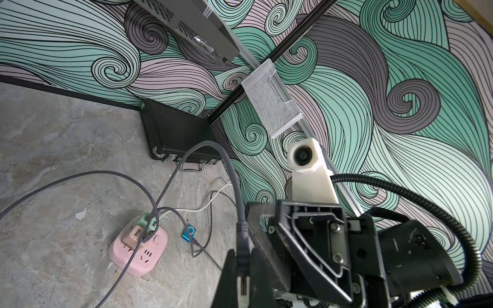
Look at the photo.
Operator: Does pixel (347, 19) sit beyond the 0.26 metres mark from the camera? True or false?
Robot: true
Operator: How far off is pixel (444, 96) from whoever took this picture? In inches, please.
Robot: 21.0 inches
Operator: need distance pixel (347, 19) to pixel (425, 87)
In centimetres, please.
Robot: 35.0 centimetres
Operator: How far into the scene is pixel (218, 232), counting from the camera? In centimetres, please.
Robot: 60.5 centimetres
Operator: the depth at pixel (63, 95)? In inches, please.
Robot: 18.1 inches
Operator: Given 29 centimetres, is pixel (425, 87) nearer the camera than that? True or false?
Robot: false
